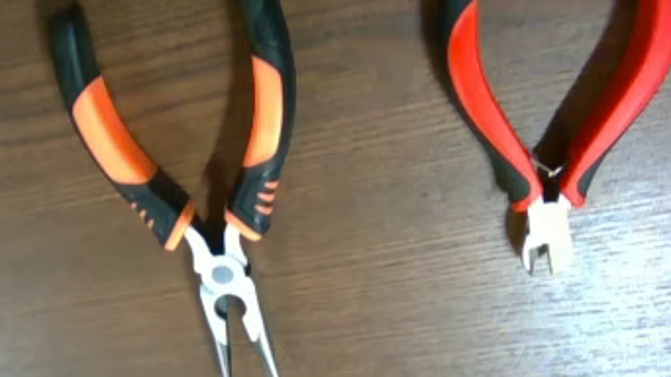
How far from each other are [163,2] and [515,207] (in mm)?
138

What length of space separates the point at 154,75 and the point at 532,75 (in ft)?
0.415

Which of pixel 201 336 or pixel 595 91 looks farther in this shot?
pixel 201 336

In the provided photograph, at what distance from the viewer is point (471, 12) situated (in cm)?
20.1

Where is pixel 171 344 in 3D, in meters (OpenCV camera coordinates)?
(-0.069, 0.066, 0.259)

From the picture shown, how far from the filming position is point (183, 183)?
231 mm

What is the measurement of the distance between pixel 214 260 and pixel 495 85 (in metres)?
0.114

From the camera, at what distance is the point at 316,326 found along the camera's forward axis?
25.8 cm

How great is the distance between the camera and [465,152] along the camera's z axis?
0.232 metres

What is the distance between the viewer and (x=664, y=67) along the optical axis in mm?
211

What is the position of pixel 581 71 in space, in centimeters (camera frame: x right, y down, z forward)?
(7.8, -3.8, 22.3)

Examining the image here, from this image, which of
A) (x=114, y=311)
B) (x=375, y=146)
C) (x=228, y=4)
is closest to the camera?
(x=228, y=4)

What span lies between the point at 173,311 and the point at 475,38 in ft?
0.500

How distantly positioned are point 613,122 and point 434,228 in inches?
2.62

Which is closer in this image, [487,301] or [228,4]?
[228,4]

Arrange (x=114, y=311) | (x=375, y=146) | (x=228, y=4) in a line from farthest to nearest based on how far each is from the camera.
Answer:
(x=114, y=311), (x=375, y=146), (x=228, y=4)

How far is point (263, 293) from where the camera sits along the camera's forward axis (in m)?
0.251

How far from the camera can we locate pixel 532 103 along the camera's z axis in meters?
0.226

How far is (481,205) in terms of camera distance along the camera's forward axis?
240 millimetres

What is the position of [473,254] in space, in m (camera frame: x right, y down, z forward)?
(0.049, 0.024, 0.248)

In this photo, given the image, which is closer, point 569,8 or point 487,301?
point 569,8

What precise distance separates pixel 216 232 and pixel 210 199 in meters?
0.013

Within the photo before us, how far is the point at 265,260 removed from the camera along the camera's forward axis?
24.5cm
